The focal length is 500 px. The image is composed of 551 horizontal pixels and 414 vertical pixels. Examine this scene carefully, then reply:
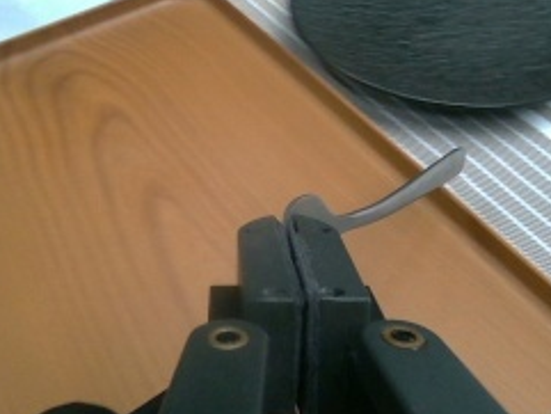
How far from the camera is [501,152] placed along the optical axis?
290 millimetres

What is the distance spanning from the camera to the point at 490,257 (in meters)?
0.243

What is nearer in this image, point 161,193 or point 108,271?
point 108,271

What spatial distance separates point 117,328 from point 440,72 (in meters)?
0.241

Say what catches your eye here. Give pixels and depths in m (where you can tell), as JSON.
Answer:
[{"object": "dark round plate", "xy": [456, 21], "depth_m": 0.352}, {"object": "thin metal utensil", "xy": [396, 197]}]

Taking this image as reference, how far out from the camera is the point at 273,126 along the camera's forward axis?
29.8 centimetres

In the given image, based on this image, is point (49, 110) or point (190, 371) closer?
point (190, 371)

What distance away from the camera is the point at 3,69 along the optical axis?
32.9 cm

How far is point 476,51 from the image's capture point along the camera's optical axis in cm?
33.2

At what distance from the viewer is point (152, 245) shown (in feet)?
0.810

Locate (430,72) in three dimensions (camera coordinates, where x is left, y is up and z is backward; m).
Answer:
(-0.095, 0.083, -0.317)

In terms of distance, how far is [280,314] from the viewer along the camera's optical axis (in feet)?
0.264

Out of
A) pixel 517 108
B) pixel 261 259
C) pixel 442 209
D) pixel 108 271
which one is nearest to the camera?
pixel 261 259

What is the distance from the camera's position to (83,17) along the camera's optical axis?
1.161ft

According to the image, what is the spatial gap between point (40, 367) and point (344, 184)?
174 mm

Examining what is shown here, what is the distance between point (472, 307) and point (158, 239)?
152 millimetres

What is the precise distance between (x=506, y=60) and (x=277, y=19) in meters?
0.157

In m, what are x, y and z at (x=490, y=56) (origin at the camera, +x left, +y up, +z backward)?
(-0.135, 0.095, -0.329)
